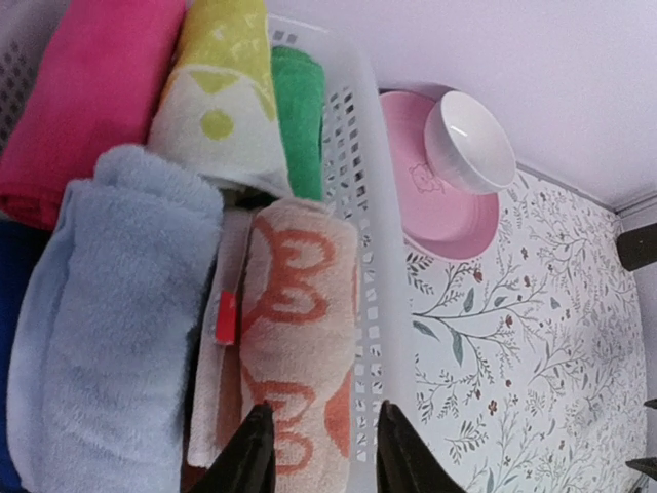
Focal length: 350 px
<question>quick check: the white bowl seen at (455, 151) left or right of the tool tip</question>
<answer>right</answer>
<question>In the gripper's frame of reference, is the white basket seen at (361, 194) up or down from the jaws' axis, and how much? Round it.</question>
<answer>up by 2 cm</answer>
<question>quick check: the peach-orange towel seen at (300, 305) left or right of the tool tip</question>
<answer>left</answer>
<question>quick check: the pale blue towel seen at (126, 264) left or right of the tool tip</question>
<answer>left</answer>
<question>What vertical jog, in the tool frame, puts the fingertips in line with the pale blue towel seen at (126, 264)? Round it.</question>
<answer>up by 3 cm</answer>
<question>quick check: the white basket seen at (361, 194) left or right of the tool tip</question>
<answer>right</answer>
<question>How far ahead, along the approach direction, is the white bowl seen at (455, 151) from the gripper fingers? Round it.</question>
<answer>~25 cm</answer>
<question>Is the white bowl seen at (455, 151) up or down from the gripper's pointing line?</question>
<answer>up</answer>
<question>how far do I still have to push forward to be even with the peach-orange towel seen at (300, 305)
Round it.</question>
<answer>~5 cm</answer>
